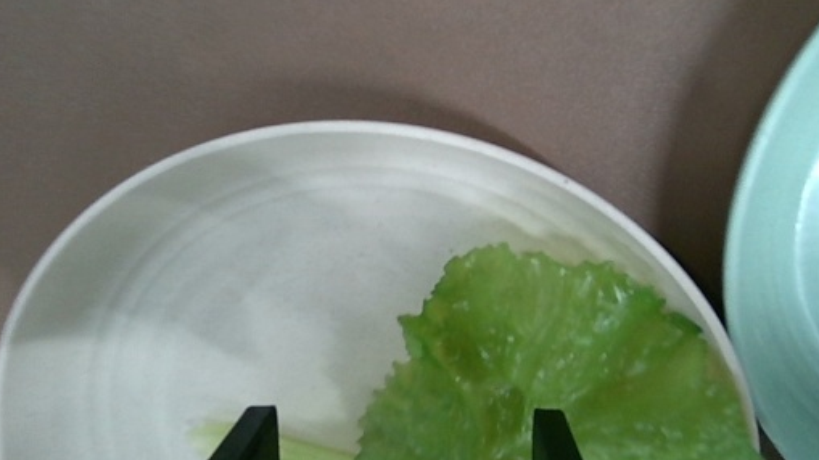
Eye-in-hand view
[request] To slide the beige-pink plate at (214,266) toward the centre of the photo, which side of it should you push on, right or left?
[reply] left
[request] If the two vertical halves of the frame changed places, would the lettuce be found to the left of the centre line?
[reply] yes
